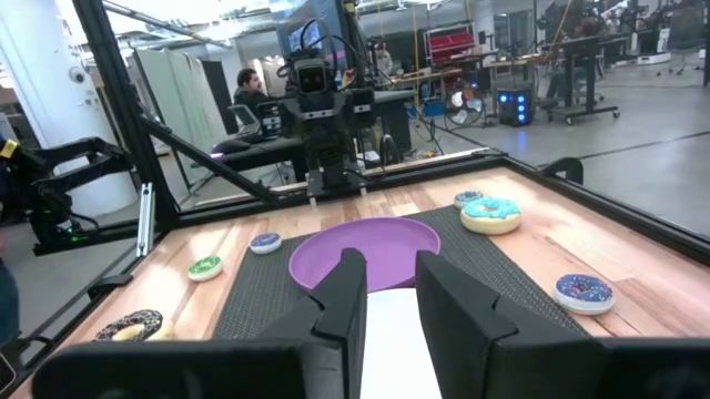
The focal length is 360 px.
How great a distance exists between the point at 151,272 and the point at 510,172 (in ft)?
2.261

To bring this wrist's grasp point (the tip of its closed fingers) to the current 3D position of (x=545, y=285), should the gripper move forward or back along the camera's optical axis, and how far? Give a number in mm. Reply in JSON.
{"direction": "forward", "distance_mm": 271}

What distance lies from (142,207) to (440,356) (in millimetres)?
743

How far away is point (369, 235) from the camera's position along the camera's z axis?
21.55 inches

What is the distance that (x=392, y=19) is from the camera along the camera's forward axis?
342.5cm

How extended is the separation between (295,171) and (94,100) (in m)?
2.988

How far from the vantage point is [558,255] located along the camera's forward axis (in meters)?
0.426

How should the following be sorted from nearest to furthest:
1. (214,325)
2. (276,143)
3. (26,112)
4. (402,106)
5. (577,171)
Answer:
(214,325), (577,171), (276,143), (402,106), (26,112)

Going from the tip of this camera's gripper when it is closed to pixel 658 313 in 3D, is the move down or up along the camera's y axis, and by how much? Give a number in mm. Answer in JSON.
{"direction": "down", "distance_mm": 77}

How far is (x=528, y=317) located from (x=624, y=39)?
187.48 inches

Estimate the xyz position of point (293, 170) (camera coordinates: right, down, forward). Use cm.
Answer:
(-19.9, -11.1, 114.6)

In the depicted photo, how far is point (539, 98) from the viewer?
390.8cm

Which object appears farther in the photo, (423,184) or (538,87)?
(538,87)

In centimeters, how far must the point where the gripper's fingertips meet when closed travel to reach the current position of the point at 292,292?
37.0

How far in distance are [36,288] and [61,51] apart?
73.59 inches

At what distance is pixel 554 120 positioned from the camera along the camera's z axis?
3.891 m

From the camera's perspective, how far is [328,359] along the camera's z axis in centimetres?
4.6

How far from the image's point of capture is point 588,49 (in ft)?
12.039

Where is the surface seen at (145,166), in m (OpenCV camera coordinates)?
(-0.412, -0.076, 0.705)

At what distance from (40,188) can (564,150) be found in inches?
130.39

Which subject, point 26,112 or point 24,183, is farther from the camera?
point 26,112

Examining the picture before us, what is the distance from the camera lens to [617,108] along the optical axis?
361.3 cm

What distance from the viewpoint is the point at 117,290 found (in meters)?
0.544

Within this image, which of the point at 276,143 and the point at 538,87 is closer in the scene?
the point at 276,143

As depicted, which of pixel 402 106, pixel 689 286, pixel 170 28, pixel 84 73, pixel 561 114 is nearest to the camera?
pixel 689 286

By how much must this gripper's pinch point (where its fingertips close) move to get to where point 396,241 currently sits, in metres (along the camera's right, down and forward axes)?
(0.047, 0.033, 0.410)

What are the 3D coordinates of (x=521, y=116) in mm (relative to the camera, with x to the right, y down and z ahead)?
(1703, -910, 3707)
